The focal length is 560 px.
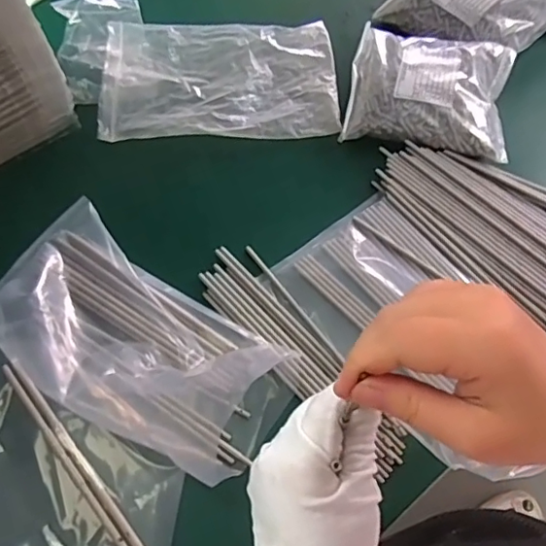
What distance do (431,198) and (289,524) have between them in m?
0.44

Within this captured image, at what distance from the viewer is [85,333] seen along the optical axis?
1.787 feet

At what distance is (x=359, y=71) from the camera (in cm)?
69.3

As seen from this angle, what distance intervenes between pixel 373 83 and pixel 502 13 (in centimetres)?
20.4

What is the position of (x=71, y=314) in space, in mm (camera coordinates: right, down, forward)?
(-198, 41, 548)

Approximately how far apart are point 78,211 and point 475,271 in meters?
0.43

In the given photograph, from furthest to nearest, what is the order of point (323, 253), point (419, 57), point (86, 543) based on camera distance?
point (419, 57)
point (323, 253)
point (86, 543)

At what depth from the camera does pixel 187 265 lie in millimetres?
633

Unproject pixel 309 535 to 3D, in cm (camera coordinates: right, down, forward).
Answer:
(1.8, 12.6, 26.8)

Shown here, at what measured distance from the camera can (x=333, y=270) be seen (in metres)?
0.59

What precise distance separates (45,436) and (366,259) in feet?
1.17

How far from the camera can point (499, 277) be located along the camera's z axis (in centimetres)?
58.1

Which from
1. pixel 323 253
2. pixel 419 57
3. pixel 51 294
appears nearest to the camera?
pixel 51 294

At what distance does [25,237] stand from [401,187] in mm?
434

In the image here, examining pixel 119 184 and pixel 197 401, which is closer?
pixel 197 401

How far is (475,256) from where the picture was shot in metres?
0.59

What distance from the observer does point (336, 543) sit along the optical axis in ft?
0.87

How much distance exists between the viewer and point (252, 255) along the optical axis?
23.65 inches

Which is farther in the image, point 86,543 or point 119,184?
point 119,184

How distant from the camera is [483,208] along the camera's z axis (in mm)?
610

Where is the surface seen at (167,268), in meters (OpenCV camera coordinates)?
(-0.120, -0.005, 0.633)

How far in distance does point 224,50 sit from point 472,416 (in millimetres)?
616
